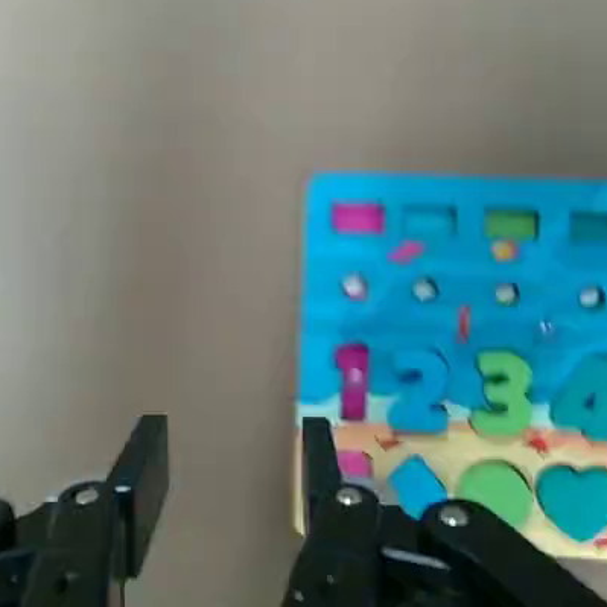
fingertips to the green circle seen at (496, 493), full move in tool frame pls
No need to be exact. -> right: 12cm, down: 8cm, forward: 12cm
To grab the teal heart seen at (580, 502), do I steer left or right? -> right
what's the forward distance to the teal heart seen at (580, 502) from the fingertips along the tool axis
No need to be exact. -> 11cm
How much up-down offset separates the teal heart seen at (580, 502) from the TCP's approach line in the tool frame? No need to be exact. -> down: 8cm
